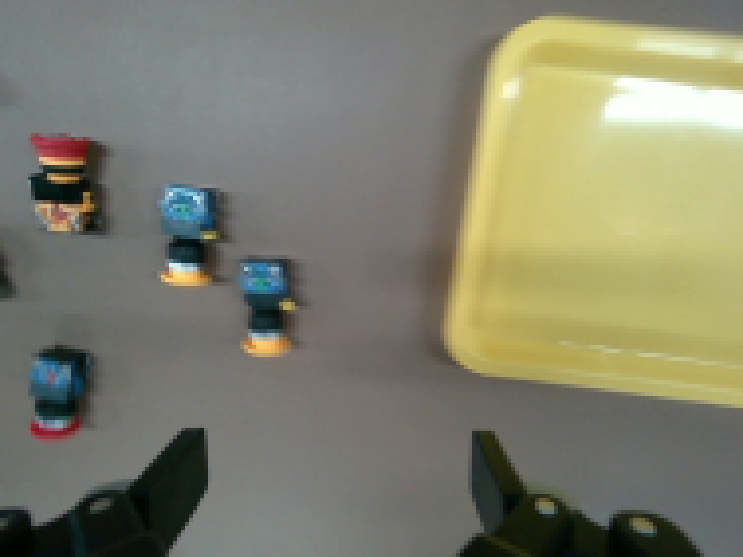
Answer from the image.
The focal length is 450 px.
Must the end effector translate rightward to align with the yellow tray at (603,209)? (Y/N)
Y

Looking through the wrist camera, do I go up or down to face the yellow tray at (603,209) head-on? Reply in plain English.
The gripper should go up.

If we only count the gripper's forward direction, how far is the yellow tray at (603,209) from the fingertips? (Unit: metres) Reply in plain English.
Around 0.200 metres forward.

